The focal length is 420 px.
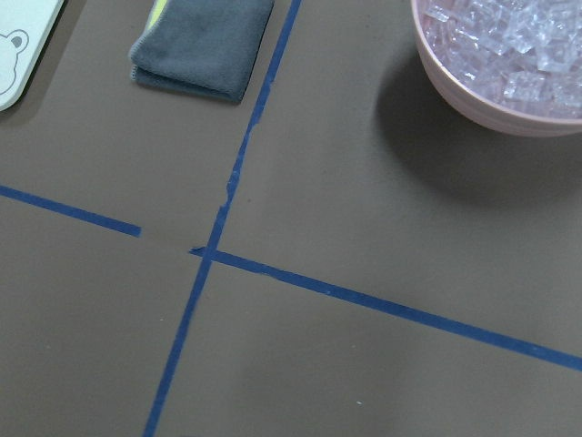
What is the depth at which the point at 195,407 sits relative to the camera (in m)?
0.349

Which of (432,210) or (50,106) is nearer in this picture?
(432,210)

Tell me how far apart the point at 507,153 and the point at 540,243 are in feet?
0.260

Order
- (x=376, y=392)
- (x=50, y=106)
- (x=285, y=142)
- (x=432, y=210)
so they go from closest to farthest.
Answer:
(x=376, y=392) < (x=432, y=210) < (x=285, y=142) < (x=50, y=106)

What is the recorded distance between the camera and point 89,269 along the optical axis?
0.386m

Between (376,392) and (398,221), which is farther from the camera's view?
(398,221)

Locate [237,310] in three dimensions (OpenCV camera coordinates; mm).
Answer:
(-47, 80, 360)

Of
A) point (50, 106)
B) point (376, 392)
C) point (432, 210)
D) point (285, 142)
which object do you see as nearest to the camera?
point (376, 392)

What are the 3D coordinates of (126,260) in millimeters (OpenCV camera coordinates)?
(-150, 40, 383)

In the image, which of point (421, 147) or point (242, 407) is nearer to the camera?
point (242, 407)

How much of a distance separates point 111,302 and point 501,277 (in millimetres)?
334

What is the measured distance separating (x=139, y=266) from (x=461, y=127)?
0.310 metres

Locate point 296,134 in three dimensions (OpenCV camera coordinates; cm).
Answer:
(0.4, -7.6, 38.5)

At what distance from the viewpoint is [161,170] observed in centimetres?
39.5

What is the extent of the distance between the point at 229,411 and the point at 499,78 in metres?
0.339

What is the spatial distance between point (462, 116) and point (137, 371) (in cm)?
35.7

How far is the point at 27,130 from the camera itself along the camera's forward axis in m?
0.425

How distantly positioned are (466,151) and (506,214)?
2.43 inches

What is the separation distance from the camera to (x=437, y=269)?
1.131 feet

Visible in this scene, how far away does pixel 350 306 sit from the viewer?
1.142 feet

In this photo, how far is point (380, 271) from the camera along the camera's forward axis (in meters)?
0.350

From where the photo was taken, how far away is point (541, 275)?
1.095ft

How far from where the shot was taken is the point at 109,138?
0.410 metres
